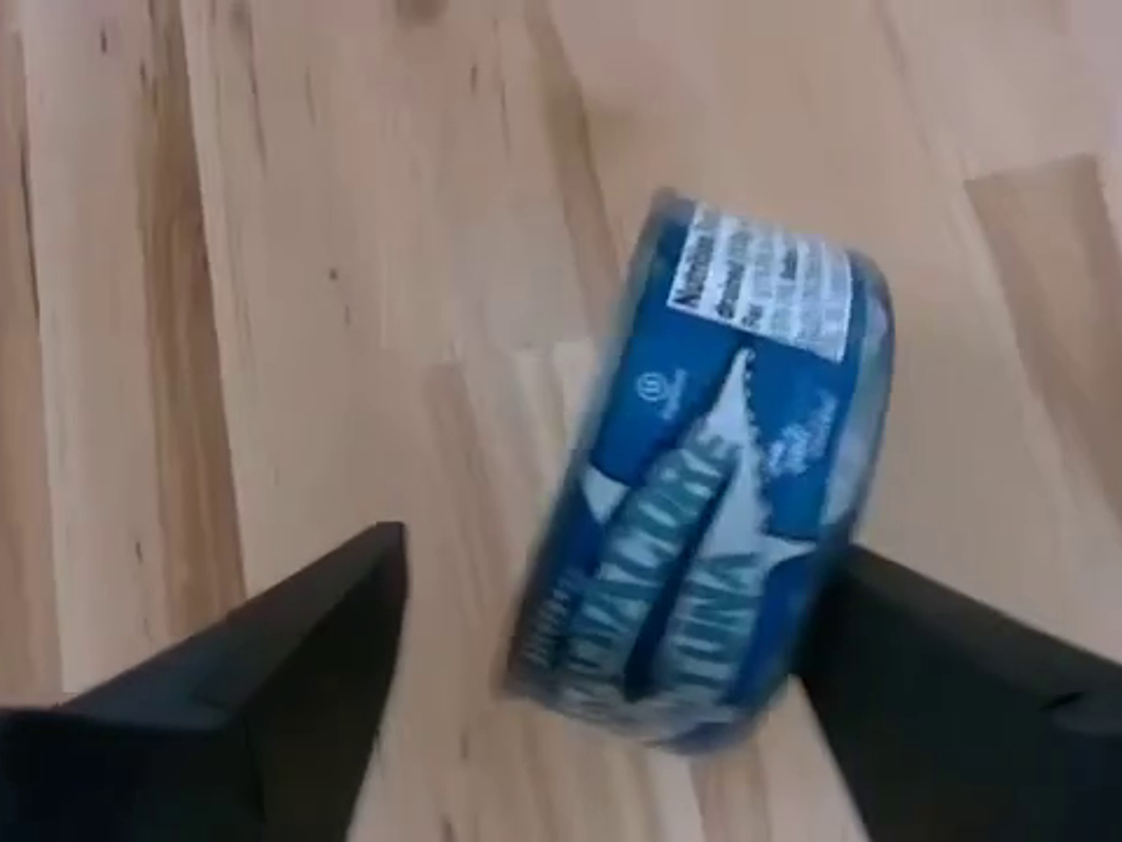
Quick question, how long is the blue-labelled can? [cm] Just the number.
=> 6.3
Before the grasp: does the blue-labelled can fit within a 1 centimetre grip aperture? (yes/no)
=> No
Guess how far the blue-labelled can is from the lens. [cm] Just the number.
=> 7.9
